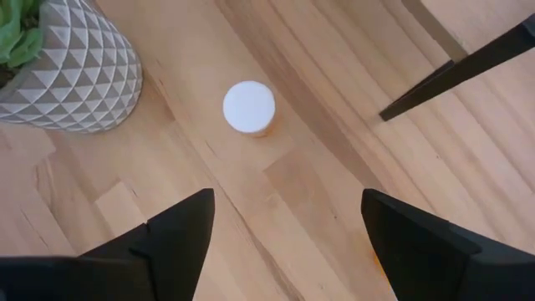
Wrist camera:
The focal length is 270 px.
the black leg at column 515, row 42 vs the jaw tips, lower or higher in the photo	Higher.
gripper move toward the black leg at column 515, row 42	9.3 centimeters right, 5.9 centimeters up, 2.5 centimeters forward.
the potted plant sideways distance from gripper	16.8 centimeters left.
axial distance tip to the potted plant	12.9 centimeters.
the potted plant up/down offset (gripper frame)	3.4 centimeters up.
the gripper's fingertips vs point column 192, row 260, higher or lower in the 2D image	Higher.
